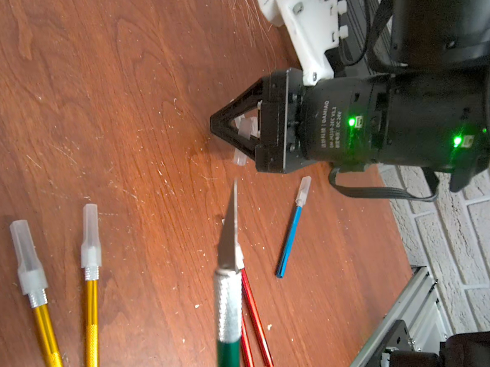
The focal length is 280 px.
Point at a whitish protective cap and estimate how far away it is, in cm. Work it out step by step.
Pixel: (30, 269)
Edge pixels: (18, 220), (36, 292)
Apparent span = sqrt((36 - 18)^2 + (292 - 220)^2) = 74 px
Real span: about 4.1 cm
Distance = focal length * real span / apparent span = 280 * 4.1 / 74 = 15.5 cm
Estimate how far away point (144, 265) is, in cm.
21.6
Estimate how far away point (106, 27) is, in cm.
23.8
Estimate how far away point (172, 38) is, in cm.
28.3
